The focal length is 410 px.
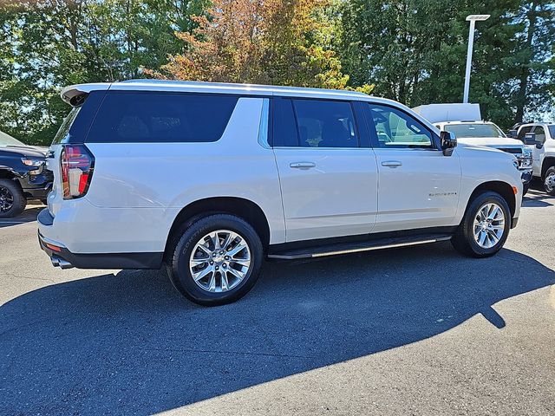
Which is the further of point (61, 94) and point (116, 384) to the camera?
point (61, 94)

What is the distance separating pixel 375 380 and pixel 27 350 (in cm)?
252

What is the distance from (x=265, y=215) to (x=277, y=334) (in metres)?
1.14

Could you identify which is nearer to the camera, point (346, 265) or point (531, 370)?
point (531, 370)

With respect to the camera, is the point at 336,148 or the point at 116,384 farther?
the point at 336,148

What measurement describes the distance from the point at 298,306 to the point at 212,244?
3.22ft

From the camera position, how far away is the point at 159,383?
263 cm

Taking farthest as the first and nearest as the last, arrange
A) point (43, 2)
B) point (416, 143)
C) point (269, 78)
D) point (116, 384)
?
point (43, 2)
point (269, 78)
point (416, 143)
point (116, 384)

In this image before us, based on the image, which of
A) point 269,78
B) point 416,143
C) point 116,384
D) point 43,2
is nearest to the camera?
point 116,384

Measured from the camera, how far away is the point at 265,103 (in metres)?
3.98

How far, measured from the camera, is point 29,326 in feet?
11.2

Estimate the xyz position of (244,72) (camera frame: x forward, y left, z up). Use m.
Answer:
(12.66, 1.03, 4.20)

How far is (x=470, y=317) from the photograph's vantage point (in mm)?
3523

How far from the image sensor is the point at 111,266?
3447 mm

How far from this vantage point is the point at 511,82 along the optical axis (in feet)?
68.4

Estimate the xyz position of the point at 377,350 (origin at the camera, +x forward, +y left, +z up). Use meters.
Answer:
(3.02, -0.74, -1.05)

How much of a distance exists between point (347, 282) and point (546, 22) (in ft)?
69.5

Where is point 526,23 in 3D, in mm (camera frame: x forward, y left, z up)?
(19531, -11906, 8800)

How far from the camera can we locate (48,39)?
22.3m

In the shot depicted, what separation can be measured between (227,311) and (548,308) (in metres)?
2.91

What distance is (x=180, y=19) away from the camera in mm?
21797

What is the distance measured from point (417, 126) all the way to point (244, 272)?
2.65 m

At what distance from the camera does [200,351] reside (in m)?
3.02
